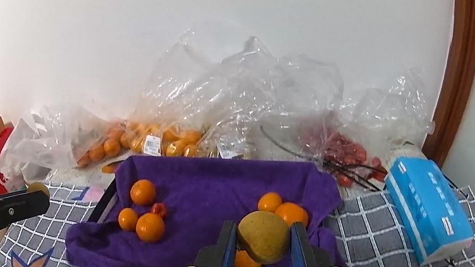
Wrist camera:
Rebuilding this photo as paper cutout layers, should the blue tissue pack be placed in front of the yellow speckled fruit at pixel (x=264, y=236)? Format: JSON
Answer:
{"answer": "no"}
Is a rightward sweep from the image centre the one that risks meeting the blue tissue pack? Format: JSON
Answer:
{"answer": "yes"}
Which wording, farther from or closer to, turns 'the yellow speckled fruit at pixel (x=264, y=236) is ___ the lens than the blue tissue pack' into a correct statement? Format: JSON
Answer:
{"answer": "closer to"}
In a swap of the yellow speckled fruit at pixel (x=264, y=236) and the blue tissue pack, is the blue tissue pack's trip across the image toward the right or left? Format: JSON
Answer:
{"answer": "left"}
